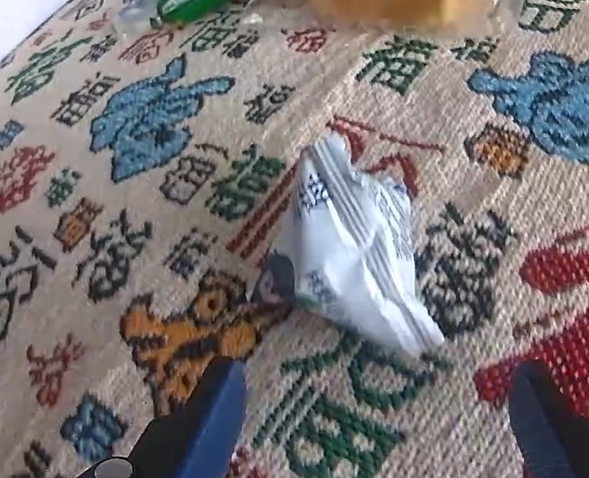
- Estimate depth: the spot at (496, 190).
- ~159 mm
- Estimate depth: the spot at (214, 154).
- ~209 mm
- Is the spot at (192, 436) or the spot at (480, 282) the nearer one?
- the spot at (192, 436)
- Q: distance between the spot at (98, 230) and the spot at (192, 436)?
- ~136 mm
- Any idea how far the spot at (320, 183) is from the spot at (214, 154)?
- ~94 mm
